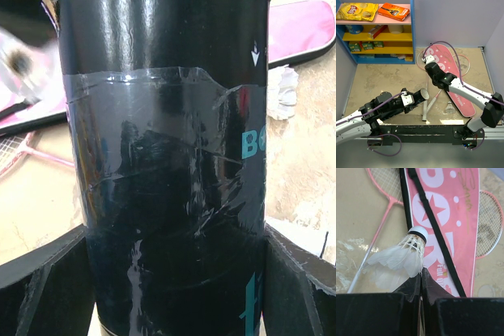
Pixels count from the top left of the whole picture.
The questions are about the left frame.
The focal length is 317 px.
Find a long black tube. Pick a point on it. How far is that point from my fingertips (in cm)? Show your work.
Where the fingertips would meet: pixel (179, 226), depth: about 14.8 cm
Long black tube: pixel (168, 123), depth: about 7.9 cm
Ahead = object depth - fingertip depth = 7.9 - 14.8 = -6.9 cm
Right of the fingertips: about 0.1 cm
Down from the fingertips: about -3.7 cm
Total distance = sqrt(ahead^2 + right^2 + down^2) = sqrt((-6.9)^2 + 0.1^2 + (-3.7)^2) = 7.8 cm
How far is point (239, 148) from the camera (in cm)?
8.8
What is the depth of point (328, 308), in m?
0.066
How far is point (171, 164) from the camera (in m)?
0.082
